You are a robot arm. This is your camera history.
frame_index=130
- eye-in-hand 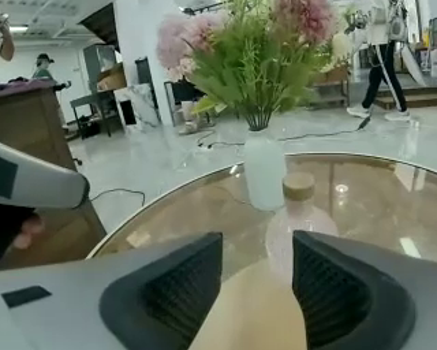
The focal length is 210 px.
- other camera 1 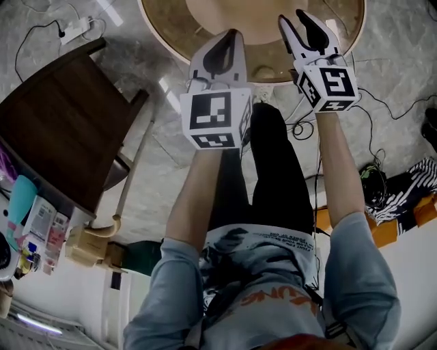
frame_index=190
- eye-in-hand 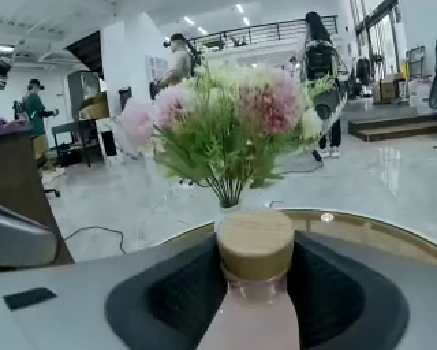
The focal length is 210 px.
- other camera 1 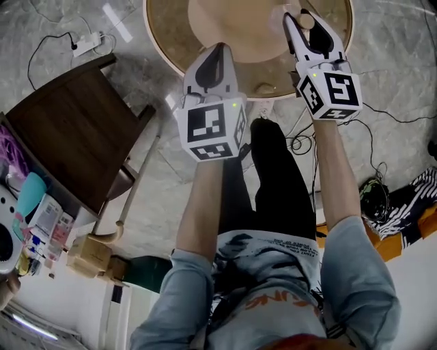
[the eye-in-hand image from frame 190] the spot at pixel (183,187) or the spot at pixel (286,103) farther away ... the spot at pixel (183,187)
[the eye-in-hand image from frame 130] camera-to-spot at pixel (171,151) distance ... 7 ft
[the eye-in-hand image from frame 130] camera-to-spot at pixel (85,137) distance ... 14 ft
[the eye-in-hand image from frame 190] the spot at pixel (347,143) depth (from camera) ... 7 ft
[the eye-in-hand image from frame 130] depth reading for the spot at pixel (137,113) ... 11 ft
